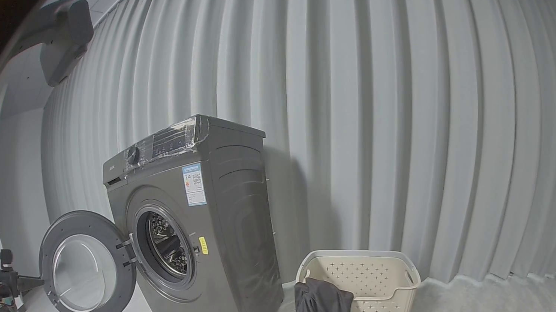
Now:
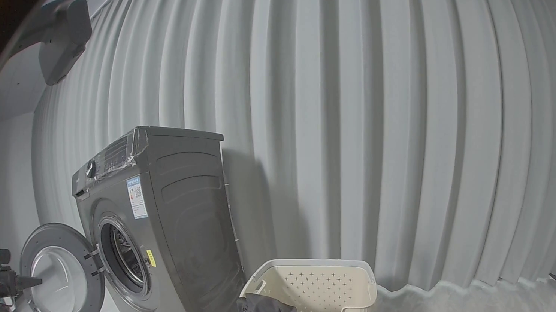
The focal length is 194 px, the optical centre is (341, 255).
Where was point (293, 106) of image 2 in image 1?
[329, 108]
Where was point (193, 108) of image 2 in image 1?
[228, 106]
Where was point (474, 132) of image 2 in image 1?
[491, 139]
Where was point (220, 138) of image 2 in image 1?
[263, 135]
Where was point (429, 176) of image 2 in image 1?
[451, 178]
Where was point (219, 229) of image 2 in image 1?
[261, 222]
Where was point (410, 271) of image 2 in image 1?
[431, 265]
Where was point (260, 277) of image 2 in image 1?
[306, 266]
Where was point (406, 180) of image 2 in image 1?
[432, 181]
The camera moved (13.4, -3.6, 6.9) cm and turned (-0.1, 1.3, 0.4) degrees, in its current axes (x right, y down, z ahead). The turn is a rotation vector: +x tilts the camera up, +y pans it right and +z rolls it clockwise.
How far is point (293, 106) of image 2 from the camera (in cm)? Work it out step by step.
Match in image 1: (329, 108)
Lens distortion: too large to triangulate
Depth by eye ≈ 74.6 cm
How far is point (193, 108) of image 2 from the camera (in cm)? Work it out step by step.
Match in image 1: (228, 106)
Lens distortion: too large to triangulate
Depth by eye ≈ 65.3 cm
